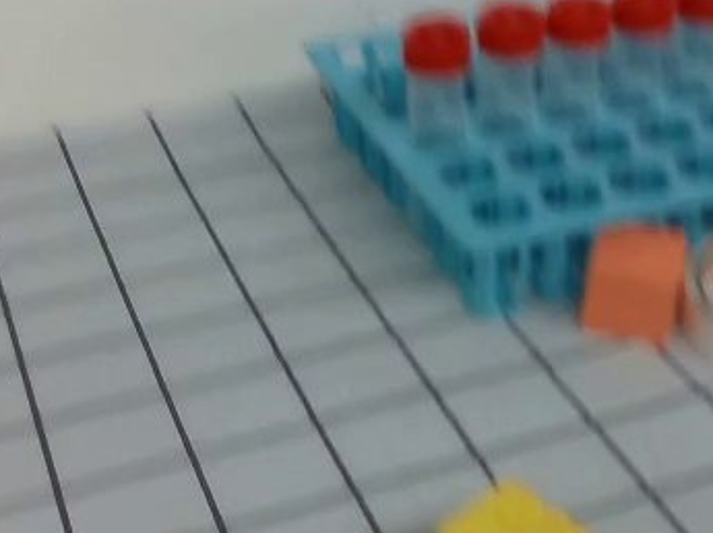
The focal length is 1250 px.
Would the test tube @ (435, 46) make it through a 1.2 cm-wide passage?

nope

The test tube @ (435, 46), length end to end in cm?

5.3 cm

